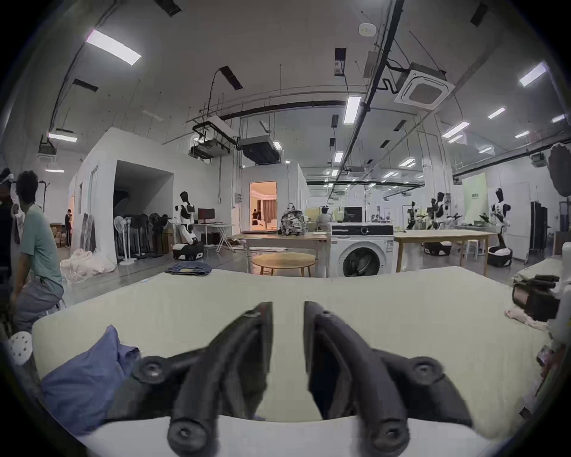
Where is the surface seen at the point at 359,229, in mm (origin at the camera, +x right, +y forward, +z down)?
(633, 1365, 7)

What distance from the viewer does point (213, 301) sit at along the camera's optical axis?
2.003 feet

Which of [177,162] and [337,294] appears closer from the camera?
[337,294]

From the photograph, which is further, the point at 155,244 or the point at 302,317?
the point at 155,244

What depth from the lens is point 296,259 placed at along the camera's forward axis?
1.883 meters

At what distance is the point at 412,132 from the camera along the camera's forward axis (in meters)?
5.059

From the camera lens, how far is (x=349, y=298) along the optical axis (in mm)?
655

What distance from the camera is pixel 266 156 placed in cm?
566.5

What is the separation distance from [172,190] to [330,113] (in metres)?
6.448

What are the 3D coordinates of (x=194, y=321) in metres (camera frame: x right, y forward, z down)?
(-0.302, 0.458, 0.307)

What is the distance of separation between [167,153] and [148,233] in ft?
7.814

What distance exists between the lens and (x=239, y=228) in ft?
21.948

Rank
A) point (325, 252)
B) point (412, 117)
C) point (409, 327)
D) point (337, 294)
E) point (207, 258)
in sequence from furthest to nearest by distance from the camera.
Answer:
point (412, 117), point (207, 258), point (325, 252), point (337, 294), point (409, 327)

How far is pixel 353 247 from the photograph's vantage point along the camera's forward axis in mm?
1388

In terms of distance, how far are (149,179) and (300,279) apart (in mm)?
5807

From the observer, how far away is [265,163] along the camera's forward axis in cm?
639.7

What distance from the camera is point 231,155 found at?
234.10 inches

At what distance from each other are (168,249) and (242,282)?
4.365 m

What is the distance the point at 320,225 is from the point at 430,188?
470.3cm

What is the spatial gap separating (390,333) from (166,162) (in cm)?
556.7

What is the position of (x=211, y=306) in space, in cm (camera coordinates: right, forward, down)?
(-28.7, 57.0, 30.1)

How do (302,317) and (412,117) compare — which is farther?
(412,117)

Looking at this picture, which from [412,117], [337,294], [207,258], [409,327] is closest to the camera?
[409,327]
